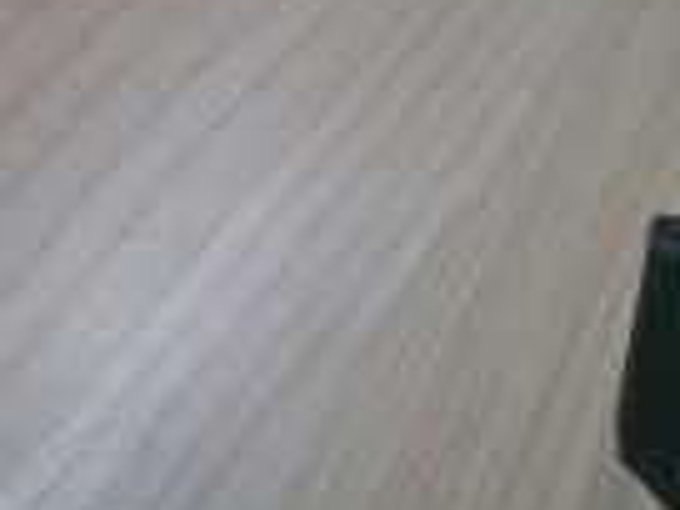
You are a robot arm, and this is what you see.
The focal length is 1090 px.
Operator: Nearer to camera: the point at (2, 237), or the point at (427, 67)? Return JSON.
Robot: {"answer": "point at (2, 237)"}
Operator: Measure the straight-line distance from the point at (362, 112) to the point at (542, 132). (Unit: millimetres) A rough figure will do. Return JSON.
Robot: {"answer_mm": 28}
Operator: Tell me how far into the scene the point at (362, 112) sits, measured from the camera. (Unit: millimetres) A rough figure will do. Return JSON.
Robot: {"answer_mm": 172}
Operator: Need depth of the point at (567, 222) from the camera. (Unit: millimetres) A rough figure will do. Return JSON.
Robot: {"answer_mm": 170}
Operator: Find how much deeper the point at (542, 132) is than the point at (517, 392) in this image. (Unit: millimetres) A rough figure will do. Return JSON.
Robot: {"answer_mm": 25}
